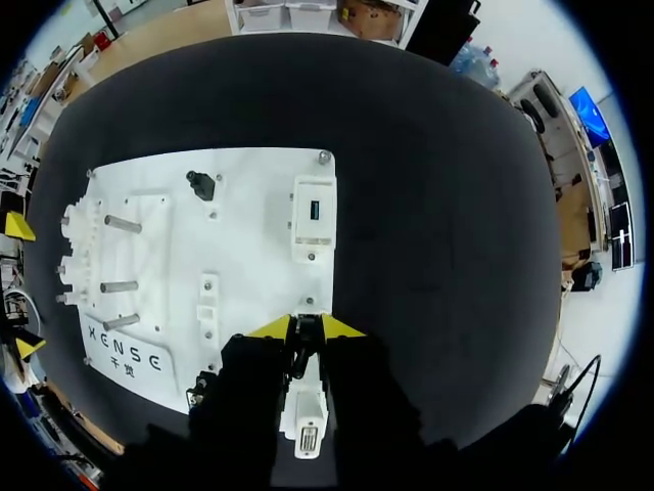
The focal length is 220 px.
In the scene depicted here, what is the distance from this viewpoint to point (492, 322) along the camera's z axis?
0.169 metres

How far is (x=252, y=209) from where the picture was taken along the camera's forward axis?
6.27 inches

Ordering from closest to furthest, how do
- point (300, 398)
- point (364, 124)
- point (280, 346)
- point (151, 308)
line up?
point (280, 346) < point (300, 398) < point (151, 308) < point (364, 124)

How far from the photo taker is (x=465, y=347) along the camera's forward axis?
16.4 cm

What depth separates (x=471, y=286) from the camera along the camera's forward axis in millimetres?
172

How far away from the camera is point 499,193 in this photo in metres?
0.189

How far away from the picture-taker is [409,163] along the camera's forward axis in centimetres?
18.1

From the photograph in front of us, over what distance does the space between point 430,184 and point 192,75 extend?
306mm

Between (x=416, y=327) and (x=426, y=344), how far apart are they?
2.3 cm

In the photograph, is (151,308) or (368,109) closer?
(151,308)

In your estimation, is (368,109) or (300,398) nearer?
(300,398)

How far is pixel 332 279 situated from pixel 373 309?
0.043m

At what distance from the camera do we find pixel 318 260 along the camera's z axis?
0.516 ft

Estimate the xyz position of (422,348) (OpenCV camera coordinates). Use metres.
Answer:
(0.097, 0.099, 0.161)

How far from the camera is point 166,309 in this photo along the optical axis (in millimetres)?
141

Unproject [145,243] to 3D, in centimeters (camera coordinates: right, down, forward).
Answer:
(-14.6, 0.4, 14.4)

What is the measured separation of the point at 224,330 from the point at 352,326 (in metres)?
0.100
